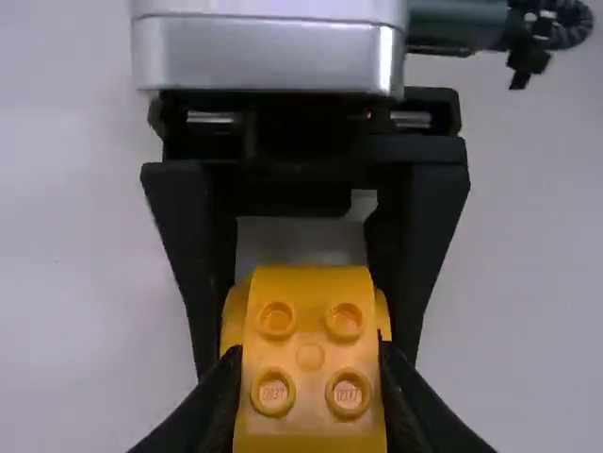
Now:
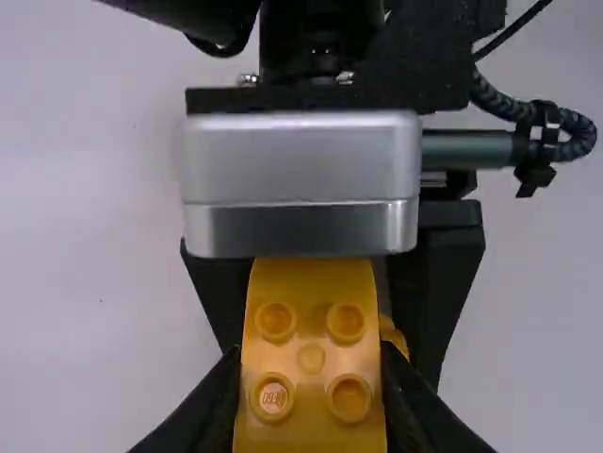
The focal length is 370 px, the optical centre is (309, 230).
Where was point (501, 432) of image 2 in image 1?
[482, 400]
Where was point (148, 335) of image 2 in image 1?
[95, 294]
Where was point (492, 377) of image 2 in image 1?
[472, 343]
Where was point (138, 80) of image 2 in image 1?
[107, 43]
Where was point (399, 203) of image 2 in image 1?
[384, 30]
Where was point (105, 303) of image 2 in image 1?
[48, 260]
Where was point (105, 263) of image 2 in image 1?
[52, 219]
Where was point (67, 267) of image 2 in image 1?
[7, 221]
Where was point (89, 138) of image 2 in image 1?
[48, 94]
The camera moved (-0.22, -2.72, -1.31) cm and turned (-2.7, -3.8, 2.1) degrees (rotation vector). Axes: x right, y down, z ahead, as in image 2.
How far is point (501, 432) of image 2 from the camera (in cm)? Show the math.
In image 1: (482, 400)
Lens distortion: small
With the camera's turn undone = (482, 400) rotated by (2.7, 3.8, -2.1) degrees = (515, 378)
Disparity in y = 378 - 432 = -54 px
Pixels from centre = 378 - 230 = 148 px
Depth = (focal length · move down - pixels from centre · move ahead) / disparity = (370 · (-2.72) - 148 · (-1.31)) / (-54) = (-1006.4 - (-193.88)) / (-54) = -812.52 / (-54) = 15.0 cm
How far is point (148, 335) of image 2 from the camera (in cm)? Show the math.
In image 1: (95, 294)
Lens distortion: small
With the camera's turn undone = (95, 294) rotated by (2.7, 3.8, -2.1) degrees = (130, 281)
Disparity in y = 281 - 335 = -54 px
Pixels from centre = 281 - 230 = 51 px
Depth = (focal length · move down - pixels from centre · move ahead) / disparity = (370 · (-2.72) - 51 · (-1.31)) / (-54) = (-1006.4 - (-66.81)) / (-54) = -939.59 / (-54) = 17.4 cm
